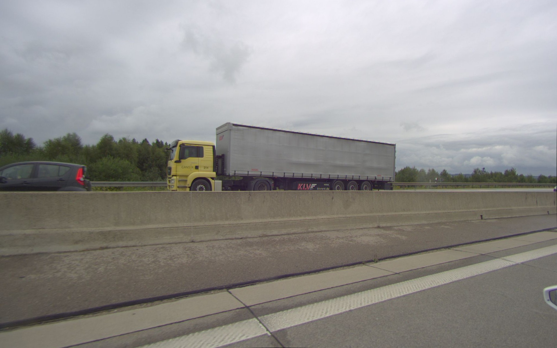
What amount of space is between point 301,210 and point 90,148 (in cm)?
5430

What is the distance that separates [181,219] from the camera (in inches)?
220

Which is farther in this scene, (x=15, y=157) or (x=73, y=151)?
(x=73, y=151)

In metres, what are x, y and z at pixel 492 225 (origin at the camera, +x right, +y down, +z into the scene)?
(6.43, 1.43, 8.66)

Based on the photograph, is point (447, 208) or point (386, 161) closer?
point (447, 208)

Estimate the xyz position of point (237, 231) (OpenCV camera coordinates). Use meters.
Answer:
(-0.91, 1.13, 6.07)

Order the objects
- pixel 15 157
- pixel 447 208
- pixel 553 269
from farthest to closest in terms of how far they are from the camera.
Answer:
pixel 15 157, pixel 447 208, pixel 553 269

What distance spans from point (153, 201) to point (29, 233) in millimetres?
1848

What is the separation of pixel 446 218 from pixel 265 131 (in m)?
10.6

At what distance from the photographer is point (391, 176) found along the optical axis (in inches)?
879

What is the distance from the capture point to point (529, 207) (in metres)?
12.1

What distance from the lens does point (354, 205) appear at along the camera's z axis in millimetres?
7679

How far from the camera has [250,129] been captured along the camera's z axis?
16592 mm

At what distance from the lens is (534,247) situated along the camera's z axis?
6.11m

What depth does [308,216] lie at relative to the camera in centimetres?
691

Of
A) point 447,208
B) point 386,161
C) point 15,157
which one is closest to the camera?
point 447,208

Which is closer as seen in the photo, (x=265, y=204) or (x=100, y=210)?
(x=100, y=210)

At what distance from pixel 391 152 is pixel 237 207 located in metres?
19.1

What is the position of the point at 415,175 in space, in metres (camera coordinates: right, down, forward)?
(31.48, -0.27, 66.71)

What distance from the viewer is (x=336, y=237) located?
637 cm

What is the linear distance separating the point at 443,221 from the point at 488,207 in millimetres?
3035

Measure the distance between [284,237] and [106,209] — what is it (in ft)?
11.2

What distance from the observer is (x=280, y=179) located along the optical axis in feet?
57.6
